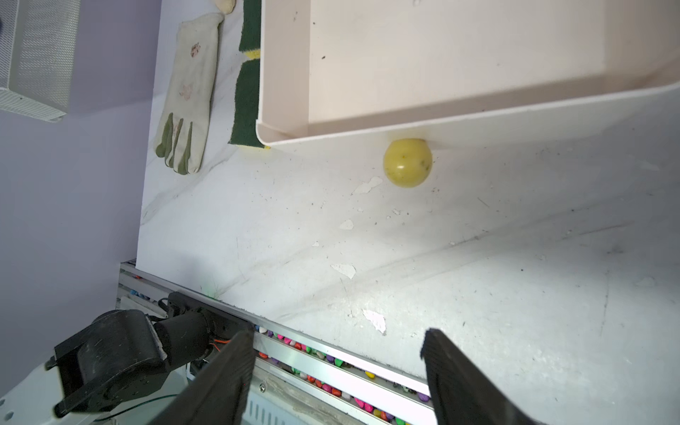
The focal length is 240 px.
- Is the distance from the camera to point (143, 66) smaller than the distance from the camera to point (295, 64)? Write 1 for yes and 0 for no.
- 0
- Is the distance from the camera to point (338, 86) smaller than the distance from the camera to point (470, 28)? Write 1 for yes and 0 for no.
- 0
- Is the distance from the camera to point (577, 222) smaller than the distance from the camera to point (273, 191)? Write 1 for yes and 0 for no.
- 1
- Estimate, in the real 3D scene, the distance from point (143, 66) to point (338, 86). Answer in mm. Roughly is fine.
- Around 566 mm.
